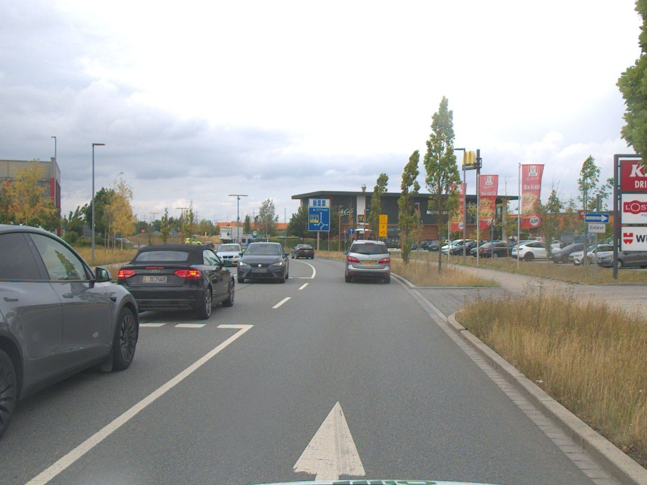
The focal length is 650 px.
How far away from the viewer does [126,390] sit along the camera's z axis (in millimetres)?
6744

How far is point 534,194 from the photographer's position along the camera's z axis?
41.4 m

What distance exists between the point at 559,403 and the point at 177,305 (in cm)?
798

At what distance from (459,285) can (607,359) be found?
1543 centimetres

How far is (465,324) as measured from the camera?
11.7 metres

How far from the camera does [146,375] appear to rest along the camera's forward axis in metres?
7.53

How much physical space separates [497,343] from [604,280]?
14852mm

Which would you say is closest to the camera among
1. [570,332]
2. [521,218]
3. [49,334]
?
[49,334]

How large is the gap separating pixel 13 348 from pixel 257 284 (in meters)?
17.8

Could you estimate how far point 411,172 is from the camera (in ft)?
122

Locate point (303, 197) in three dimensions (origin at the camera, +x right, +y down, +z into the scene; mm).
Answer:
(-2263, -4949, 74520)

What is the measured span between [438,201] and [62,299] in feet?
72.0

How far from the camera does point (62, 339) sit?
20.3 feet

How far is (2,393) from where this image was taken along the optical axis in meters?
5.01

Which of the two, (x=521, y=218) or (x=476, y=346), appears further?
(x=521, y=218)

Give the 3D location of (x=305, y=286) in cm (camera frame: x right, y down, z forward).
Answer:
(-61, 144, 2242)

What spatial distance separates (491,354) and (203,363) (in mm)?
3763

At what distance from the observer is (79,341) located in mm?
6561

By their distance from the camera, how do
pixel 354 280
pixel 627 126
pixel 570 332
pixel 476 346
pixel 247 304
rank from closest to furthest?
pixel 627 126 < pixel 570 332 < pixel 476 346 < pixel 247 304 < pixel 354 280

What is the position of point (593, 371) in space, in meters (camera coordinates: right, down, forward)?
(2.73, 1.25, 6.51)

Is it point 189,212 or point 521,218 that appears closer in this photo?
point 521,218

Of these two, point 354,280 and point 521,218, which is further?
point 521,218

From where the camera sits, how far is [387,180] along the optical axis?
48520 mm
